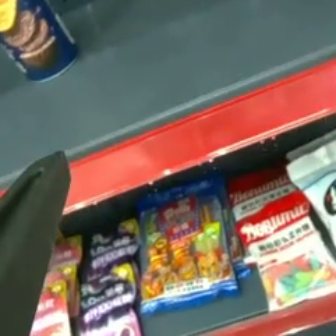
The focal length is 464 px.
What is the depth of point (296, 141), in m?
0.835
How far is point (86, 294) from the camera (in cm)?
81.0
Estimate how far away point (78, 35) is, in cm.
54.6
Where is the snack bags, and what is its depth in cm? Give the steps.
Location: (186, 239)
Edge pixels: (142, 252), (234, 234)
Span in the image = √((234 − 142)² + (252 − 234)²) = 94 px
Actual span ≈ 16.0 cm
Depth = focal length × actual span / span in the image = 464 × 16.0 / 94 = 79.0 cm
